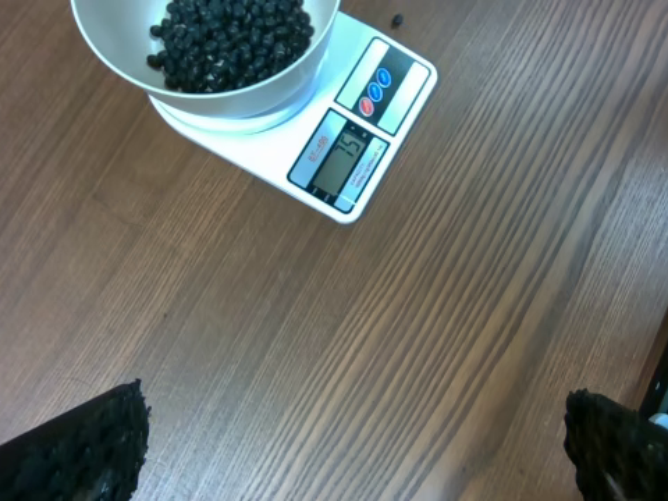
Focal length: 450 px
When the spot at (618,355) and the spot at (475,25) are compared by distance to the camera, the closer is the spot at (618,355).
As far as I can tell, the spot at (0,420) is 13 inches from the camera.
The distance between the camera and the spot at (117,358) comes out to 14 inches.
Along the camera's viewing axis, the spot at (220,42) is 13 inches out.
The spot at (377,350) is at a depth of 13 inches.
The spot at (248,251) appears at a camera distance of 14 inches.
